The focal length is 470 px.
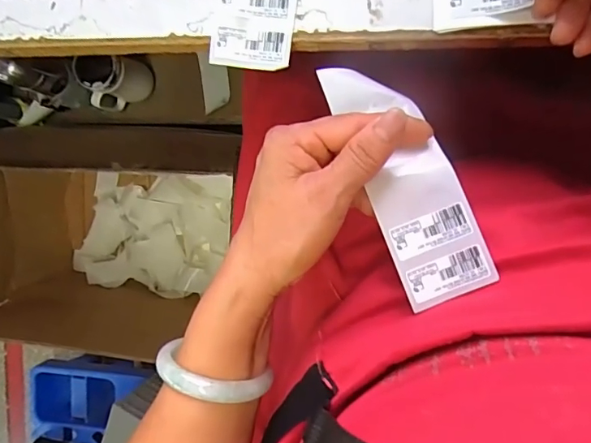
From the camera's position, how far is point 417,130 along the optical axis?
0.879ft

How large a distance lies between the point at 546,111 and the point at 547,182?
0.08 meters

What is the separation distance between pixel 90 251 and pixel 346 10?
99.6cm

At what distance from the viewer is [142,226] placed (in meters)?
1.11

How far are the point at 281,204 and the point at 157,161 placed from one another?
1004mm

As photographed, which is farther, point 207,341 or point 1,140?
point 1,140

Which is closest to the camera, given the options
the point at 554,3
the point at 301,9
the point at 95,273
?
the point at 554,3

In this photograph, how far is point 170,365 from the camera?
27.4cm

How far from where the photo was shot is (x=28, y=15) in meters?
0.33

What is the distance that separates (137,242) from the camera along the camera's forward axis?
108.9 centimetres

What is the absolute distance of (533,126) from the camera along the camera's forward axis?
0.38 m

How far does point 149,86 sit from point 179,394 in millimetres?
759

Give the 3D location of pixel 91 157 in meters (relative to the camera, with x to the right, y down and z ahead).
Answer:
(-0.455, -0.143, 1.092)

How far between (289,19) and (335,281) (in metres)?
0.17

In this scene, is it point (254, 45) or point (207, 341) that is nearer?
point (207, 341)

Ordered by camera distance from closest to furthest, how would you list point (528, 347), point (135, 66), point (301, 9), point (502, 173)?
point (528, 347)
point (301, 9)
point (502, 173)
point (135, 66)

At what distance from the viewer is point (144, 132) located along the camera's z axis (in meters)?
1.15

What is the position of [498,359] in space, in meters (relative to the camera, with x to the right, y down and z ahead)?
(0.095, 0.064, 0.215)

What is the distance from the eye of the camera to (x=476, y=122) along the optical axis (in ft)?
1.32

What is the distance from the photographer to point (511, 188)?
0.32m

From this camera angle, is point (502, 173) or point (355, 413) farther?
point (502, 173)

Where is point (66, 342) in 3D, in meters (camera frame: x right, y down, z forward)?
(-0.497, 0.264, 1.066)

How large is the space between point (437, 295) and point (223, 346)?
12.2cm
